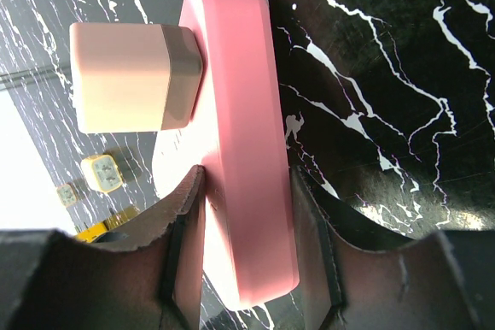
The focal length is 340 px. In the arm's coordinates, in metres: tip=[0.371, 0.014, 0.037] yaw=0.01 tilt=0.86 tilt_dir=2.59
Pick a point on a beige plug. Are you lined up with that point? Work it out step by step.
Beige plug: at (133, 77)
Going straight down, the gripper lands at: (295, 148)
Gap right in the image ≈ -0.022 m
Gap up in the image ≈ 0.048 m
Image right, in the arm's axes = (cos(yaw), sin(yaw)) = (cos(0.01), sin(0.01)) = (1.000, 0.010)
Image up, in the arm's axes = (-sin(yaw), cos(yaw)) = (-0.010, 1.000)
Move = gap right × image right + gap up × image up = -0.022 × (1.000, 0.010) + 0.048 × (-0.010, 1.000) = (-0.022, 0.048) m
New position = tip + move = (0.371, 0.014) + (-0.022, 0.048) = (0.349, 0.062) m
Distance to move = √((-0.022)² + 0.048²) = 0.053 m
Lined up (within 0.02 m)? 0.053 ≥ 0.02, so no
